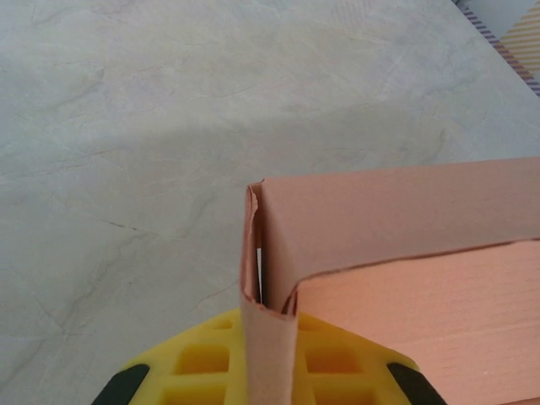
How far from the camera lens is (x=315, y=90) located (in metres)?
0.34

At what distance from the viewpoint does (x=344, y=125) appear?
12.86 inches

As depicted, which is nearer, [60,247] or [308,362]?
[308,362]

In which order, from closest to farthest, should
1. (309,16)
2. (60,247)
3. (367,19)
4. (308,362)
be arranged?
(308,362) < (60,247) < (309,16) < (367,19)

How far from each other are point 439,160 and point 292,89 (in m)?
0.17

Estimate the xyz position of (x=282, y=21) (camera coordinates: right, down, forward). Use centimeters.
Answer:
(2.0, -20.9, 37.8)

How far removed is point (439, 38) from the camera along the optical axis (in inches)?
18.75

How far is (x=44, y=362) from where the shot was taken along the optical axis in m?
0.17

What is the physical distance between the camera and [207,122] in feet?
0.91

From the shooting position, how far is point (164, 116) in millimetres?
267

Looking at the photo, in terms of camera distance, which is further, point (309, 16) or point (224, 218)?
point (309, 16)

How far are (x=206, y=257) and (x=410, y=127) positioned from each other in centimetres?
26.5

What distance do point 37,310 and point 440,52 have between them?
1.749 ft

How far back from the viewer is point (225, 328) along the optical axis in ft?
0.25

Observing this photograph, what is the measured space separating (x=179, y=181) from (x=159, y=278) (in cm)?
7.3

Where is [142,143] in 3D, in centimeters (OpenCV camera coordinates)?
(-9.3, -4.6, 24.9)

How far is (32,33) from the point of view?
0.27 m

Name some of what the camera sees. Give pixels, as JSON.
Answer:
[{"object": "doubled upright wall", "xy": [268, 346]}]
